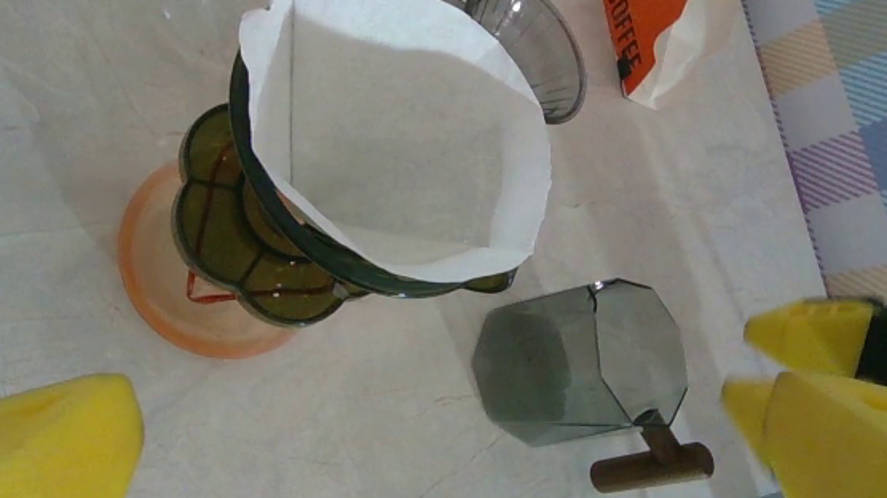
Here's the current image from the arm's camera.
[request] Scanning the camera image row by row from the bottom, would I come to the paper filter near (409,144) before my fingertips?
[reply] No.
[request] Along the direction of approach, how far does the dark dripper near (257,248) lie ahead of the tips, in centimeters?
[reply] Approx. 12.8 cm.
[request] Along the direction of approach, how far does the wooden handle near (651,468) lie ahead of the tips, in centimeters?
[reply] Approx. 18.4 cm.
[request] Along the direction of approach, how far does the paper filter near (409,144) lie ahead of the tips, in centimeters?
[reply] Approx. 14.3 cm.
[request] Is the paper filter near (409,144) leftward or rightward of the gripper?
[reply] Left.
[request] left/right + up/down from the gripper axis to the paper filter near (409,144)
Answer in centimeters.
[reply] 1.4 cm left / 2.0 cm down.
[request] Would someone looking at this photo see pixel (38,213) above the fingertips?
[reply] Yes.
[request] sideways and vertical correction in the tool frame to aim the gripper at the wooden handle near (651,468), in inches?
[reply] 4.7 in right / 9.7 in down.
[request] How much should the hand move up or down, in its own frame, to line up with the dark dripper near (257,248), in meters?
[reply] 0.055 m down.
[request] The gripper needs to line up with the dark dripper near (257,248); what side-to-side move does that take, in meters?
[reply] 0.071 m left.
